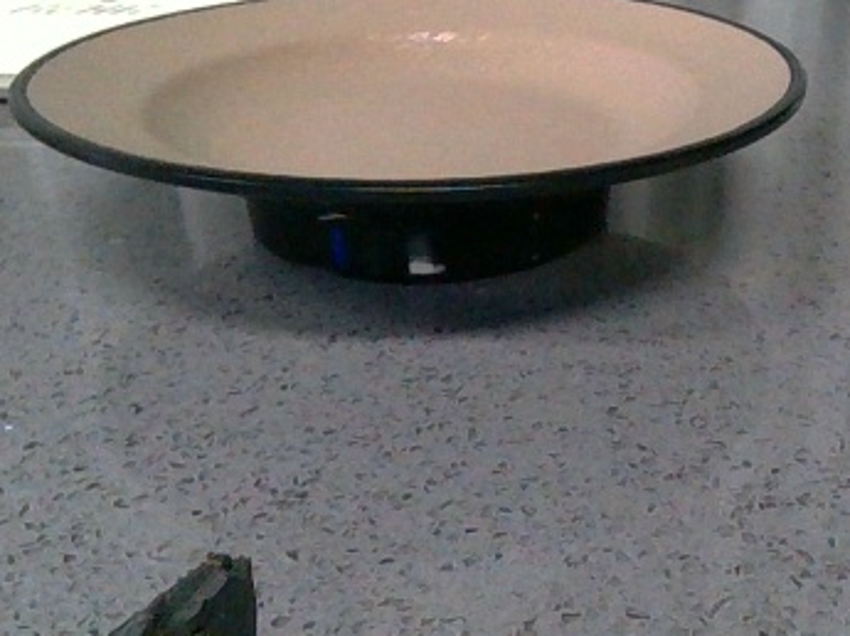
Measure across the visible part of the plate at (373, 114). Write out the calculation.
True size ≈ 17.7 cm
Opposite edges: (33, 133), (765, 133)
Apparent size = 765 − 33 = 732 px
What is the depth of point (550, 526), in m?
0.186
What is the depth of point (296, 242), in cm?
28.3
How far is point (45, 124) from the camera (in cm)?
23.5
